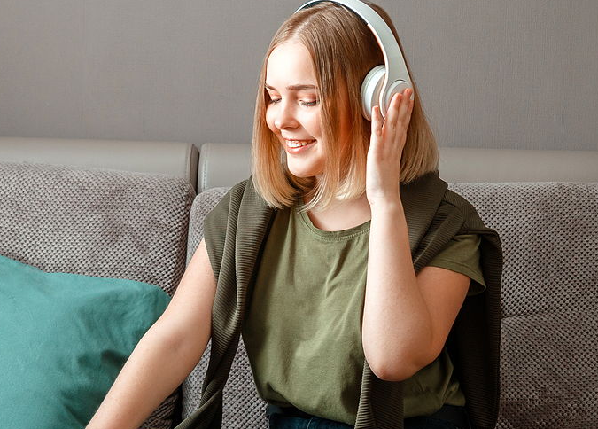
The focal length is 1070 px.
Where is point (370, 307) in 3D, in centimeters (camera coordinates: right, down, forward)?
(9, 12, 140)

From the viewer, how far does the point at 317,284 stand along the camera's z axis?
60.8 inches

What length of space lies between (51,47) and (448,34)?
82 centimetres

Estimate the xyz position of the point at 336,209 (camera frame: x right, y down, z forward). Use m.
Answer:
(0.05, -0.01, 1.59)

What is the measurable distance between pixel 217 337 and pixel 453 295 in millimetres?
336

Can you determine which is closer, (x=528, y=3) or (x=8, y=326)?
(x=8, y=326)

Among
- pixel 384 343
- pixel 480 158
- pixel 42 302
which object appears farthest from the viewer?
pixel 480 158

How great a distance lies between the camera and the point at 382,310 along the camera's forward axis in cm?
138

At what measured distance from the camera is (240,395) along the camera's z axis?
1.74 m

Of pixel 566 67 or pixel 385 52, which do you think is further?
pixel 566 67

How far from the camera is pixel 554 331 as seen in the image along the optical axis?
5.86ft

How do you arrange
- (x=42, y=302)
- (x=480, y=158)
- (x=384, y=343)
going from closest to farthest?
(x=384, y=343) < (x=42, y=302) < (x=480, y=158)

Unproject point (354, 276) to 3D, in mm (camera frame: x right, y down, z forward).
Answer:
(76, 87, 1512)

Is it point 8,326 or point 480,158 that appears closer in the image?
point 8,326

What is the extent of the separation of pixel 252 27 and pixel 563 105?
64 centimetres

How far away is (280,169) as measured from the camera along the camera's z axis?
1585 mm

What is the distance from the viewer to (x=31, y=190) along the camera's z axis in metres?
1.84

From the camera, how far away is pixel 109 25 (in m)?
2.20

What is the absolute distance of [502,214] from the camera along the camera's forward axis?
183 centimetres

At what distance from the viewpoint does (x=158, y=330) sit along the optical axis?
153cm

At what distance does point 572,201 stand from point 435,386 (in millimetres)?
504

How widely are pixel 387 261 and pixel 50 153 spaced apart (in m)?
0.87

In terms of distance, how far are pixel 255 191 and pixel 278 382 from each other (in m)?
0.29
